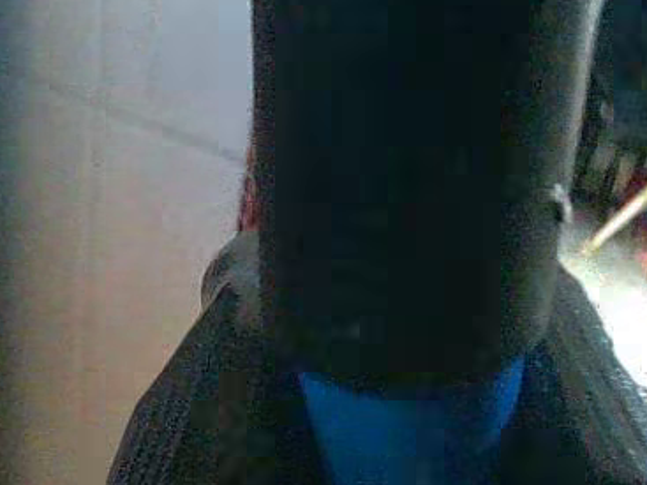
Q1. I'd like to know which is nearer the camera: the spot at (80,182) or the blue broom handle at (411,462).
A1. the blue broom handle at (411,462)

Q2. Checking: how far is the spot at (185,175) from my camera right now? No need to be exact.
A2. ~59 cm

Q3. distance camera the spot at (117,133)
No need to be exact.
A3. ~63 cm

Q4. Pick the nearer of the spot at (170,20) and the spot at (74,286).
A4. the spot at (170,20)

